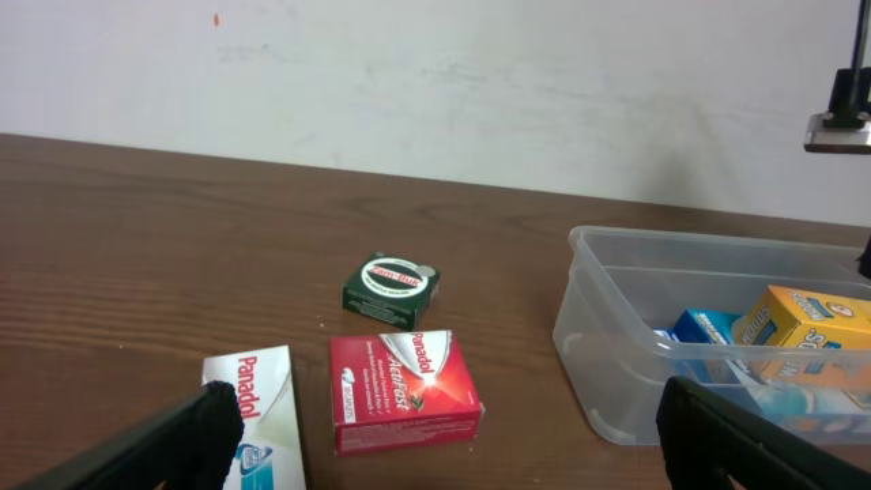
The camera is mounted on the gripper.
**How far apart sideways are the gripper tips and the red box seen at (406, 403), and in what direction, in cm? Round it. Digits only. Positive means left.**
2

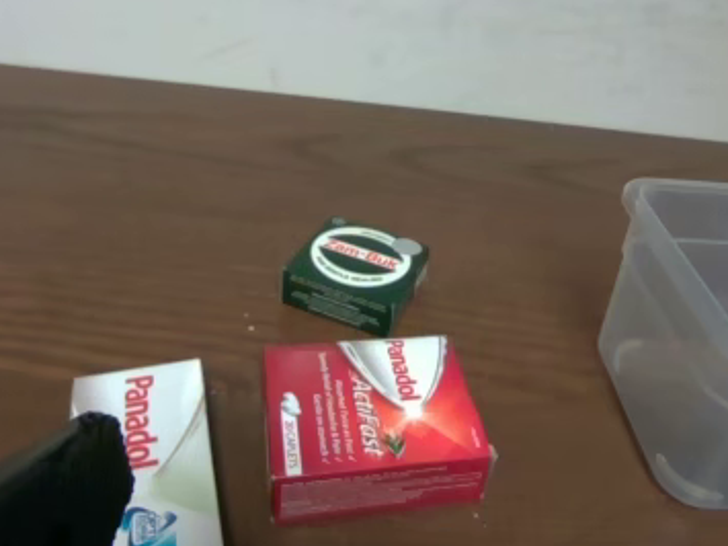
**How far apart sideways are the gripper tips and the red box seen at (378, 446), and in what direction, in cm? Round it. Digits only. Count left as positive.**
2

